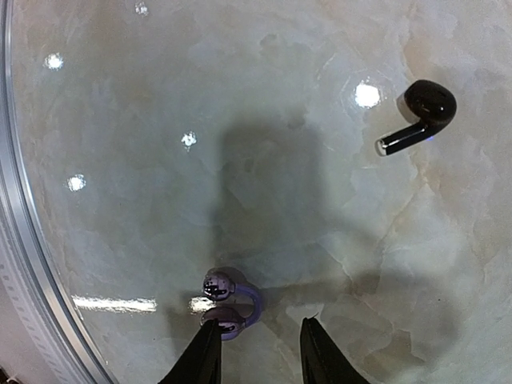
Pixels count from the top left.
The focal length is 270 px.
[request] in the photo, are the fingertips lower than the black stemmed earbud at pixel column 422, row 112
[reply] Yes.
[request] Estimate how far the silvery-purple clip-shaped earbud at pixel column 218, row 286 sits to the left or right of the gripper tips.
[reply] Left: 1.7cm.
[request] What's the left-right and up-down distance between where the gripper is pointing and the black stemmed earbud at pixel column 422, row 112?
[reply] Right: 5.1cm, then up: 7.9cm.
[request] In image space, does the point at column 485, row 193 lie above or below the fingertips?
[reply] Above.
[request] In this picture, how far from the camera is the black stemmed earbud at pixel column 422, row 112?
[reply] 7.3cm.
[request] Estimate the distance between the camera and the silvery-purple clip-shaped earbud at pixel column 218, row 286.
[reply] 10.4cm.
